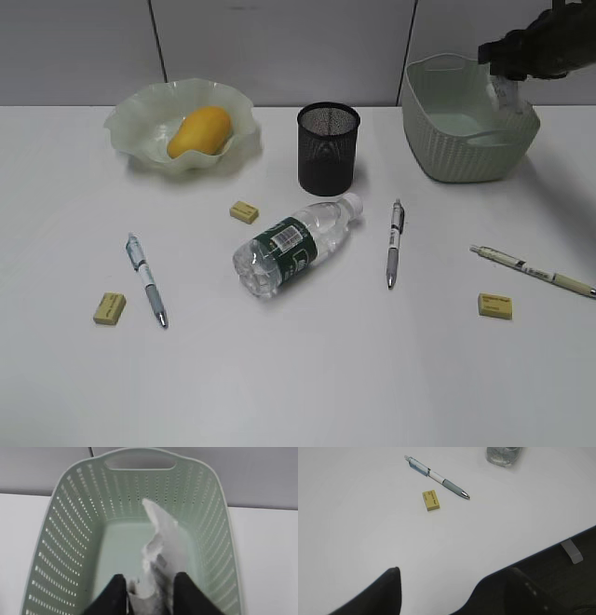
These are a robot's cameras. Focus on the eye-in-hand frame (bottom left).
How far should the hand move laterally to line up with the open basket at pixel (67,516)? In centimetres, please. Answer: 7.5 cm left
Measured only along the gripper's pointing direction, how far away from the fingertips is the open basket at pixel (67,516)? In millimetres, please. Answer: 133 mm
